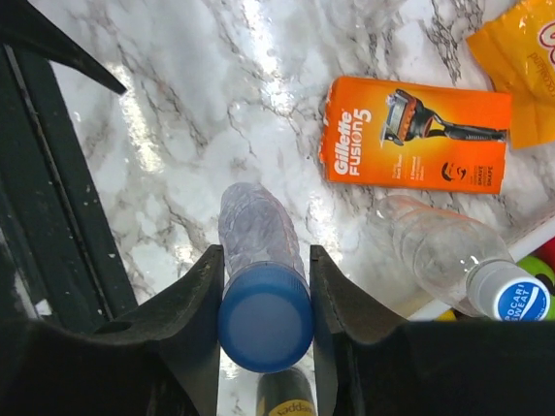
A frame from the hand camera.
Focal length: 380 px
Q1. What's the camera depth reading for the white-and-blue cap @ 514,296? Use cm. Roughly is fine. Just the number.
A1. 18

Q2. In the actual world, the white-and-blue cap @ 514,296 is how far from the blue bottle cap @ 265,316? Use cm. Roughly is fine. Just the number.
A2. 14

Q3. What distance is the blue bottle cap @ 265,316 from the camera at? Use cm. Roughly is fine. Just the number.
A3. 12

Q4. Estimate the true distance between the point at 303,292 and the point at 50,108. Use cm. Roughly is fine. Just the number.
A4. 36

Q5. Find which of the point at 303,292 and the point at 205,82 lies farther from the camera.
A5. point at 205,82

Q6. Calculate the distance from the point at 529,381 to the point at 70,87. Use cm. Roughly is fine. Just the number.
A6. 42

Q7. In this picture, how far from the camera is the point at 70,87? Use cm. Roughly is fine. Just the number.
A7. 37

